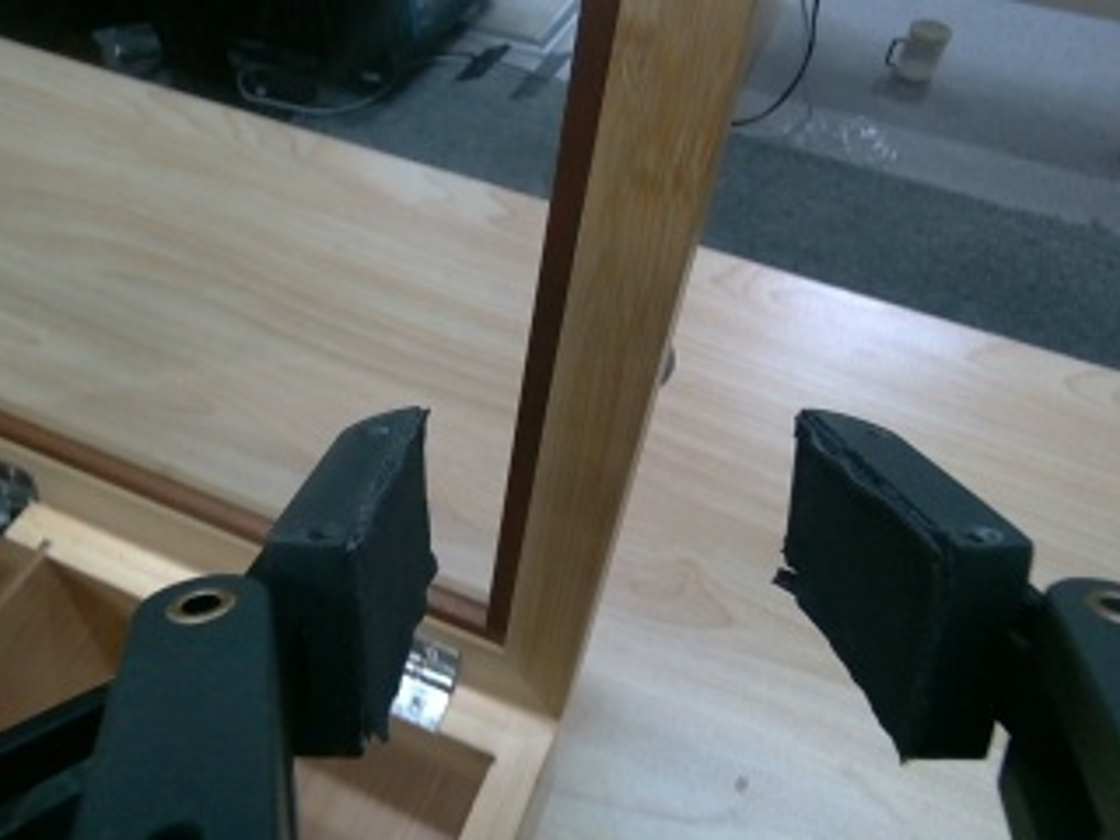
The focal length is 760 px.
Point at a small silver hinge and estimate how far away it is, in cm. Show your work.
Position in the image: (428, 684)
Opposite edges: (416, 722), (440, 645)
Size in the image = √((440 − 416)² + (722 − 645)²) = 81 px
Actual size ≈ 1.9 cm
Distance = focal length × actual size ÷ size in the image = 760 × 1.9 ÷ 81 = 17.8 cm
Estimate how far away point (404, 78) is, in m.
1.610
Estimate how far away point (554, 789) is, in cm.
24.2
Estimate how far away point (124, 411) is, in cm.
32.6
